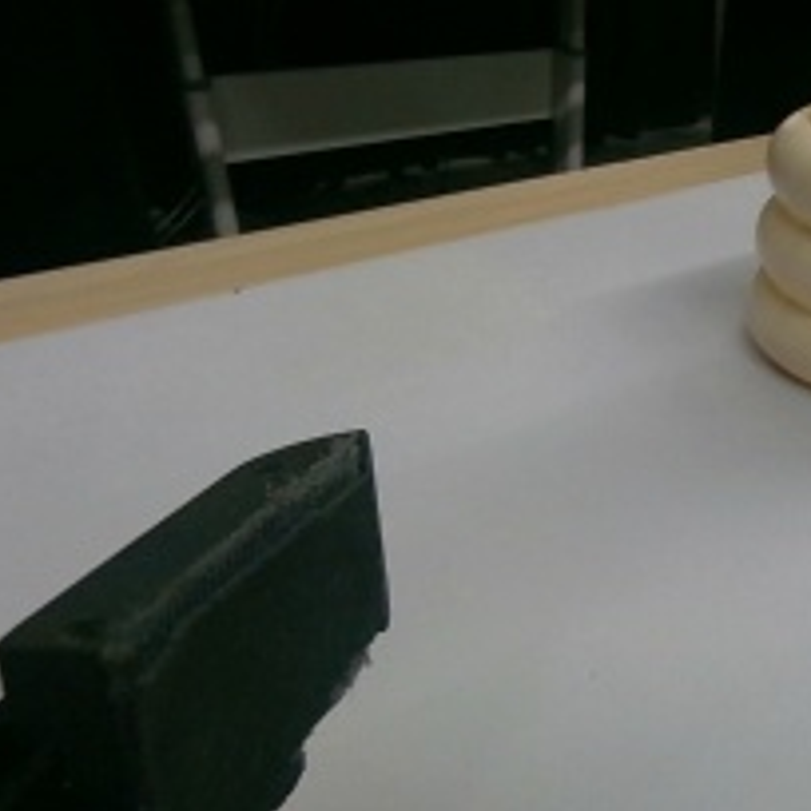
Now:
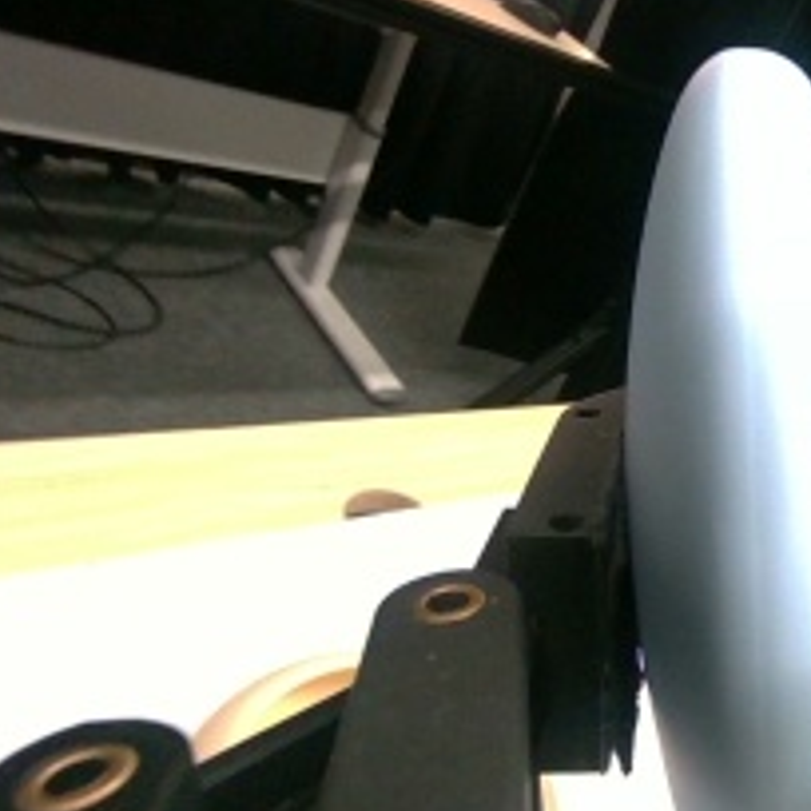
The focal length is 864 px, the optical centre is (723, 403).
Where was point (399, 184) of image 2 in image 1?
[603, 110]
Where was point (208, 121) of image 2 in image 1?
[451, 89]
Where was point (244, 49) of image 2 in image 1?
[455, 20]
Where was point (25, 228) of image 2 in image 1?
hidden
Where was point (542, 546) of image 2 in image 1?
on the gripper
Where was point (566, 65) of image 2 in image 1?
out of view
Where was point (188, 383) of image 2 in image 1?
hidden
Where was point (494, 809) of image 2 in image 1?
on the gripper
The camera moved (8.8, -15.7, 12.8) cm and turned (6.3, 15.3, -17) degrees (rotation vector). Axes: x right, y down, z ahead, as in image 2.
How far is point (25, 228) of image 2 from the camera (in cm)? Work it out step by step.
Same point in image 1: hidden, so can't triangulate
Depth by eye ≈ 150.0 cm
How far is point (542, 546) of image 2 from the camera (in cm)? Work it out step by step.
Same point in image 1: it moves with the camera, so can't triangulate
Depth by eye ≈ 7.7 cm
